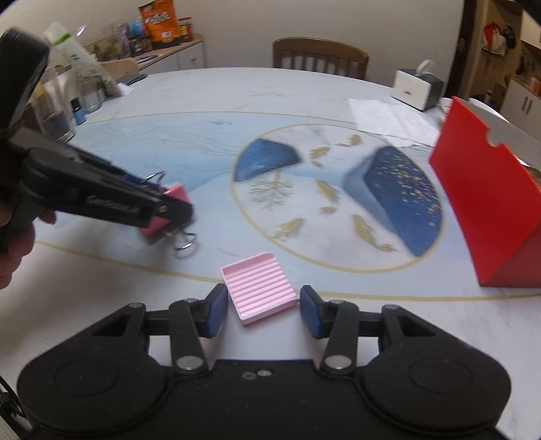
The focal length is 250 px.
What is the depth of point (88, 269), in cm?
18.5
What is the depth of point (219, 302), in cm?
11.9
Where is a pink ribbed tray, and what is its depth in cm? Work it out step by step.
Pixel: (260, 289)
Edge pixels: (248, 258), (270, 314)
Span in pixels = √((270 − 248)² + (314 − 258)²) = 60 px
True span ≈ 3.9 cm
Distance from the camera = focal length × true span ÷ span in pixels = 250 × 3.9 ÷ 60 = 16.2 cm
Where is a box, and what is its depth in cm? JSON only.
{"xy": [421, 92], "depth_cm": 40.4}
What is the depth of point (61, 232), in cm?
21.2
